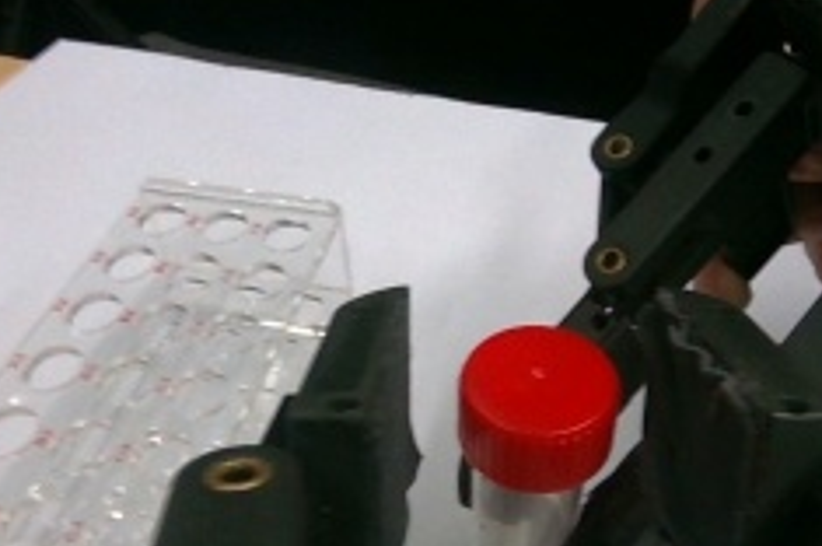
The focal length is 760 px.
Operator: What's the red cap's width? Reply in plain English.
Robot: Approximately 1.9 centimeters.
